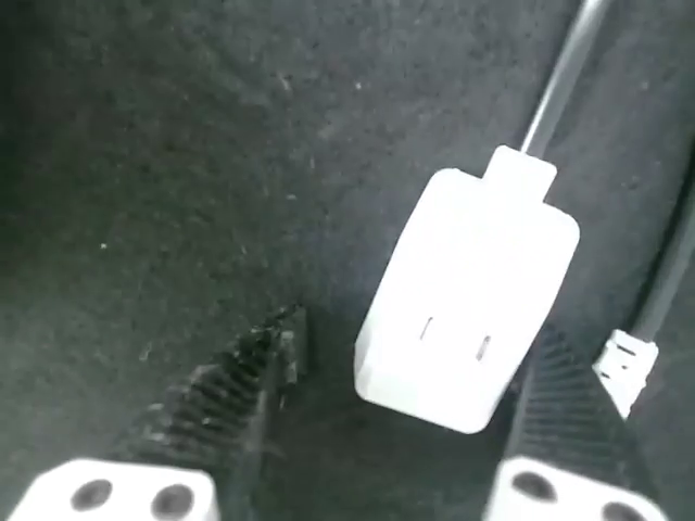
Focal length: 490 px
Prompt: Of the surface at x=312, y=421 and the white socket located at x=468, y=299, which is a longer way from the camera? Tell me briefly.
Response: The surface at x=312, y=421 is further.

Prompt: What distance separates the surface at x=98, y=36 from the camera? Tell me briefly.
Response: The surface at x=98, y=36 sits about 9.8 cm away.

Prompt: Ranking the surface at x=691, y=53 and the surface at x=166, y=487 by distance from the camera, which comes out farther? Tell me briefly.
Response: Farther: the surface at x=691, y=53

